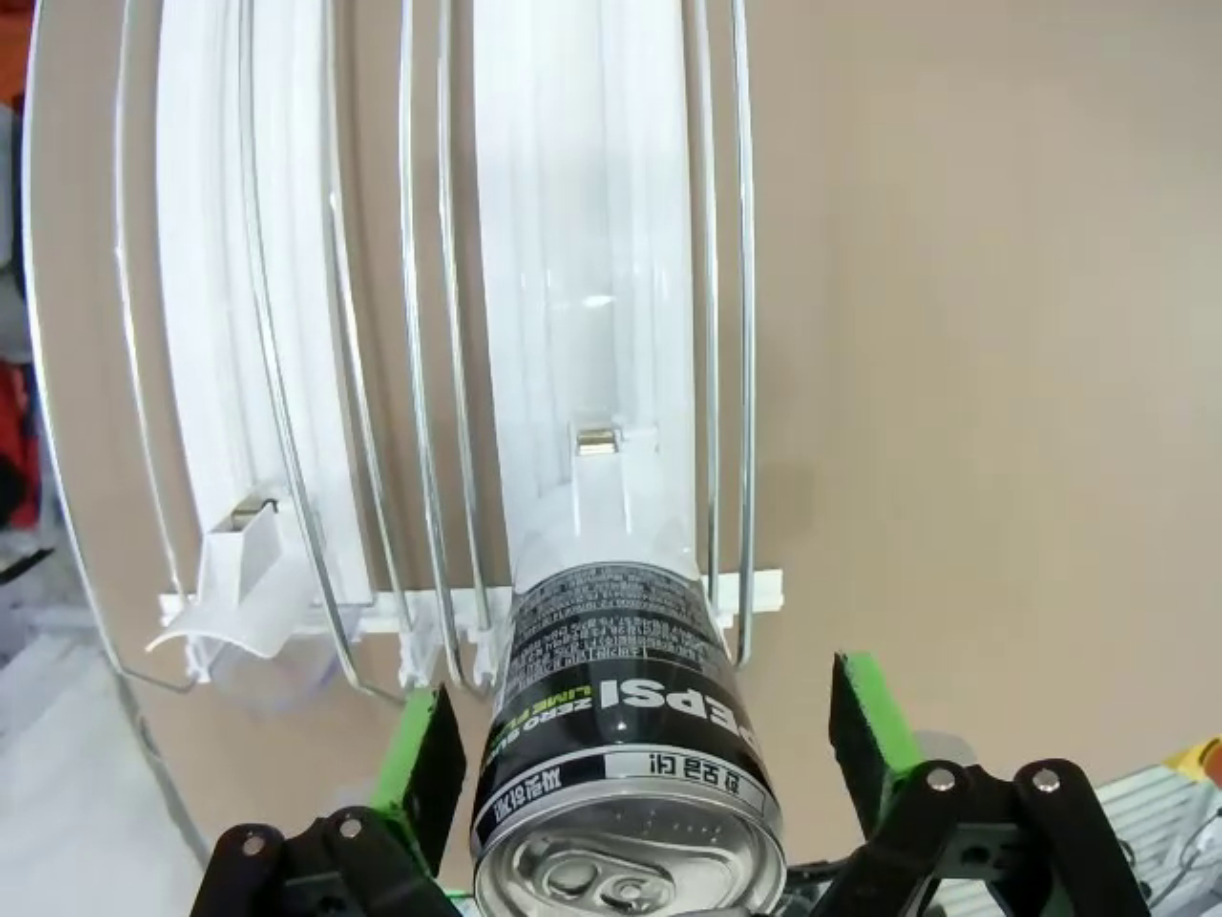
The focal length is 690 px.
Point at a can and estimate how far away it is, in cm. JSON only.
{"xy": [625, 801], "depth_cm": 9.8}
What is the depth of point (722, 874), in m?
0.105
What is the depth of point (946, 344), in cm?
22.7
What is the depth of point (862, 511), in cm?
24.6
